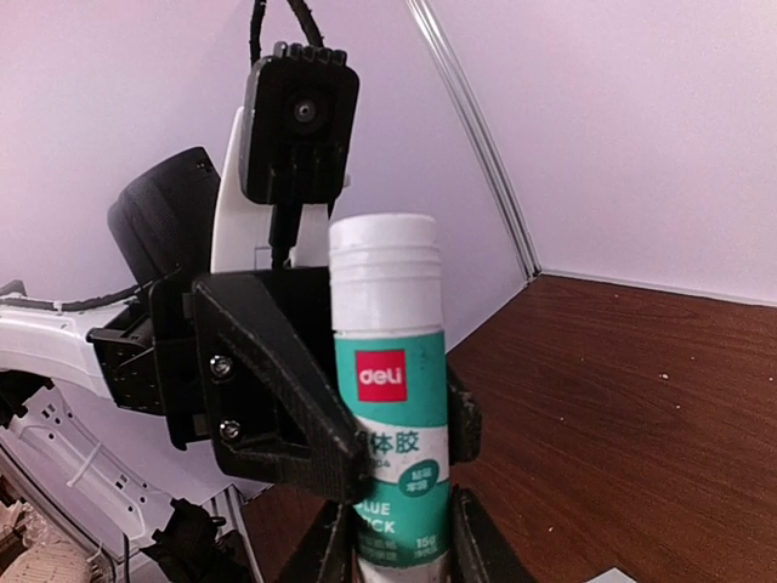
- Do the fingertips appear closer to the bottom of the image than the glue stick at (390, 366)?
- Yes.
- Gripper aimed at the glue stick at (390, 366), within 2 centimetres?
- No.
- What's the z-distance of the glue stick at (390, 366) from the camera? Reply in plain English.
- Roughly 7.7 centimetres.
